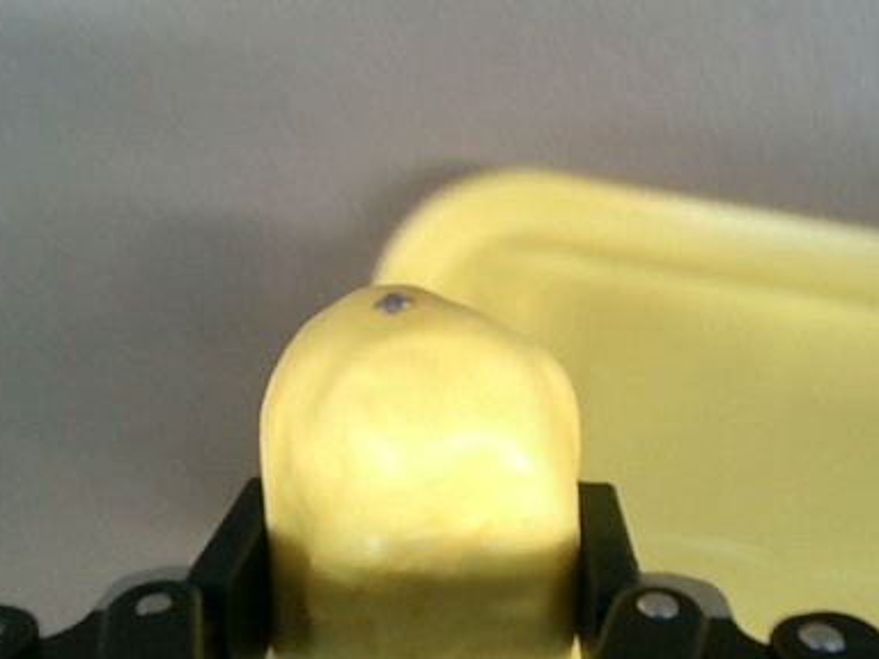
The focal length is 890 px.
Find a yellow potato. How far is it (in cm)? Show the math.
Location: (416, 474)
Edge pixels: (267, 528), (577, 528)
Apparent size = 577 - 267 = 310 px
Actual size ≈ 4.8 cm
Depth = focal length × actual size / apparent size = 890 × 4.8 / 310 = 13.8 cm
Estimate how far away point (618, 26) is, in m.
0.19
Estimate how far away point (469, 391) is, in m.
0.13
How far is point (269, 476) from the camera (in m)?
0.14
